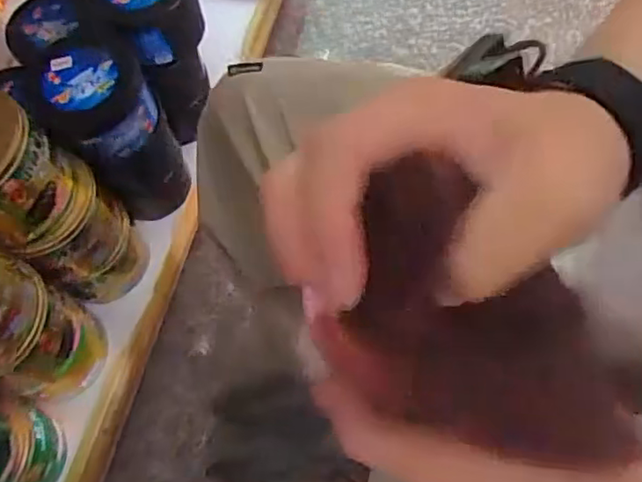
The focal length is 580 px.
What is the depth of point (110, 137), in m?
0.72
